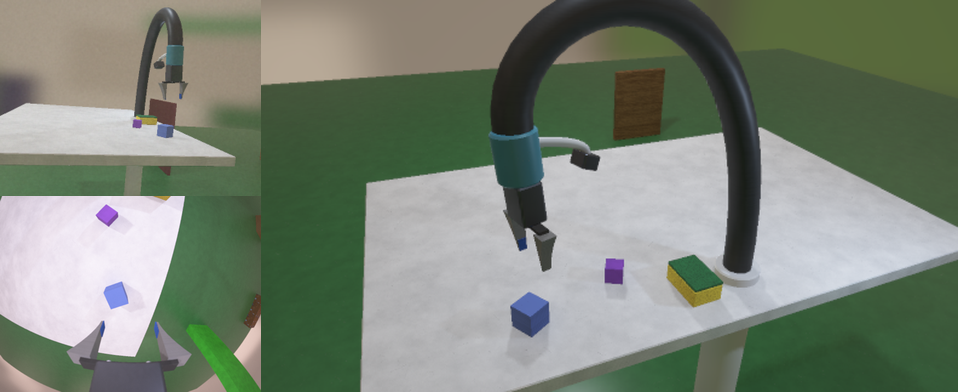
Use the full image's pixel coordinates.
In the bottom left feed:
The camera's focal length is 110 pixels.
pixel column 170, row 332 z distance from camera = 124.5 cm.
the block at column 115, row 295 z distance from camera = 23.9 cm.
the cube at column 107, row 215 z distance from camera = 18.3 cm.
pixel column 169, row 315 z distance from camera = 114.3 cm.
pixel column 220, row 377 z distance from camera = 51.7 cm.
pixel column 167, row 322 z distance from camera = 117.6 cm.
